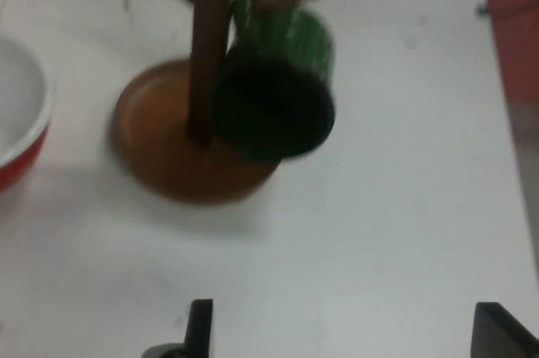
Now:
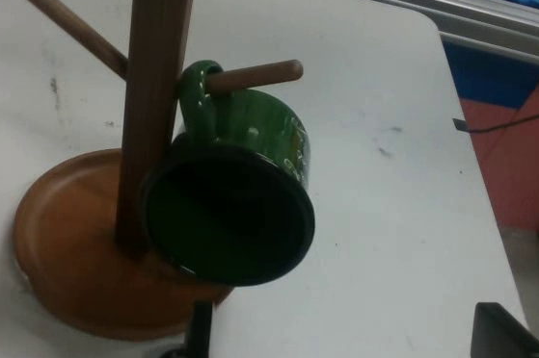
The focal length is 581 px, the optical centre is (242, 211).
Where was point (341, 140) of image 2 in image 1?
[373, 37]
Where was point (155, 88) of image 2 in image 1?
[214, 12]
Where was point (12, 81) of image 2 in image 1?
[93, 3]
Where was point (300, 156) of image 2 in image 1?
[324, 60]
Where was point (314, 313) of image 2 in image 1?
[344, 182]
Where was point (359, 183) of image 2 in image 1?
[386, 75]
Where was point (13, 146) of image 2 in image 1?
[101, 60]
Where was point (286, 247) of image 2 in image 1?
[317, 129]
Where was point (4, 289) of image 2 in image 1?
[110, 170]
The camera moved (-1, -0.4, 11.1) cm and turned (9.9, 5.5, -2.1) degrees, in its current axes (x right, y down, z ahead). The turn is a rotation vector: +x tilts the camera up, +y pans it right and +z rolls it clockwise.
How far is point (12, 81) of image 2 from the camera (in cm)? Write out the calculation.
Same point in image 1: (93, 3)
Lens distortion: small
Corrected for the turn = (93, 3) rotated by (-9.9, -5.5, 2.1) degrees = (46, 100)
Disparity in x = 46 - 12 = 34 px
Pixels from centre = 46 - 242 = -196 px
Depth = (focal length * move right - pixels from centre * move ahead) / disparity = (581 * (-1) - (-196) * 11.1) / 34 = (-581 - (-2175.6)) / 34 = 1594.6 / 34 = 46.9 cm
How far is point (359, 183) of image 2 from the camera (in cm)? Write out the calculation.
Same point in image 1: (386, 75)
Lens distortion: small
Corrected for the turn = (386, 75) rotated by (-9.9, -5.5, 2.1) degrees = (328, 183)
Disparity in x = 328 - 359 = -31 px
Pixels from centre = 328 - 242 = 86 px
Depth = (focal length * move right - pixels from centre * move ahead) / disparity = (581 * (-1) - 86 * 11.1) / (-31) = (-581 - 954.6) / (-31) = -1535.6 / (-31) = 49.5 cm
